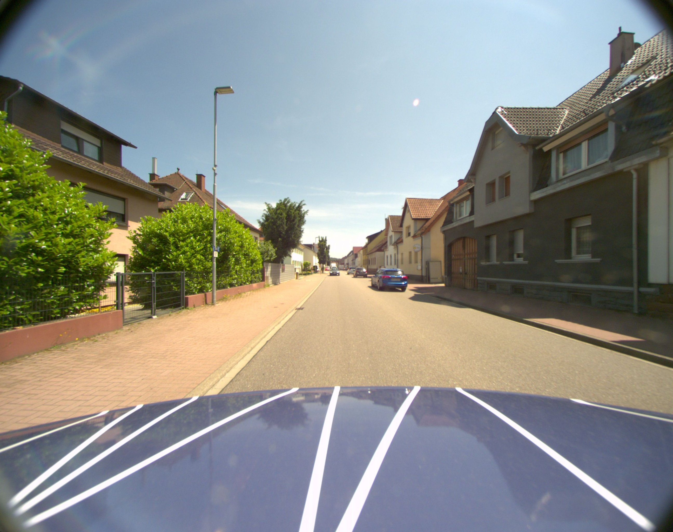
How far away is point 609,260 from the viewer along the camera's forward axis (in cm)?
732

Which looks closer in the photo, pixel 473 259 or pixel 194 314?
pixel 194 314

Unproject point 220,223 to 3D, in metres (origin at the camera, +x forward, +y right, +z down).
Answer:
(10.44, -5.16, -2.01)

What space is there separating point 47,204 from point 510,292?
15.7m

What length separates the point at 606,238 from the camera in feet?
24.4

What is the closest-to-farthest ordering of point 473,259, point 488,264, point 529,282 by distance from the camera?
1. point 529,282
2. point 488,264
3. point 473,259

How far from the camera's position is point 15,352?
366 cm

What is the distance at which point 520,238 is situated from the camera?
11.2 m

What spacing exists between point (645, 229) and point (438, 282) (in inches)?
607

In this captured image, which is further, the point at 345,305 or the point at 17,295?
the point at 345,305

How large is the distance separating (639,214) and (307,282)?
2007 centimetres

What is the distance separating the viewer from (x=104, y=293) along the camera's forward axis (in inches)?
211

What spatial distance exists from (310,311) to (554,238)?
984cm

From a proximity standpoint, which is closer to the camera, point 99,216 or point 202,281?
point 99,216

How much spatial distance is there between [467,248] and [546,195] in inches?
258

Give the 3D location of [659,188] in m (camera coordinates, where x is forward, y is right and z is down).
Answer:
(6.24, 8.48, -2.10)

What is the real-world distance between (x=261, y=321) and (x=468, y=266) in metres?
13.8

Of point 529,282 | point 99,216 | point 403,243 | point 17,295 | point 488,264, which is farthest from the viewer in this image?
point 403,243

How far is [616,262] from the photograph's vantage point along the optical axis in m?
7.18

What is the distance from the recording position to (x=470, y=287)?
1524 cm

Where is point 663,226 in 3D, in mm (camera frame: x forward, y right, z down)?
(6152, 8471, -1083)

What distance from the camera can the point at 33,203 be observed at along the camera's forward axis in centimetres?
422

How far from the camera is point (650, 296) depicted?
6373 millimetres
